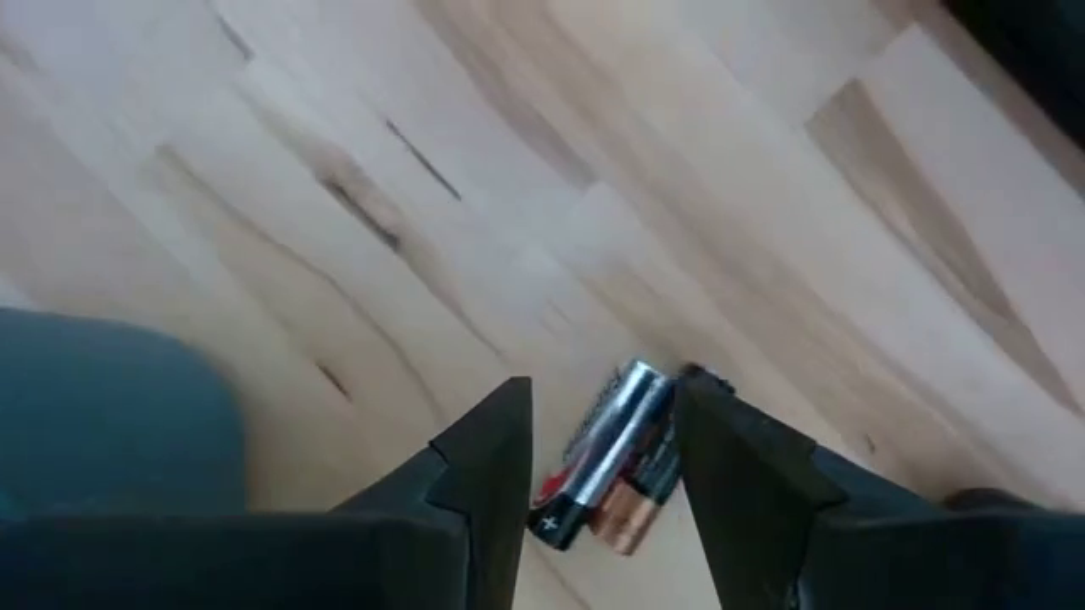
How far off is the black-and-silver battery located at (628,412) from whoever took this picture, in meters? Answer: 0.132 m.
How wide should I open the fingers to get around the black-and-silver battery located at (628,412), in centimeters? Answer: 1.3 cm.
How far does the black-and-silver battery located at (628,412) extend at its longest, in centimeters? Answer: 4.8 cm.
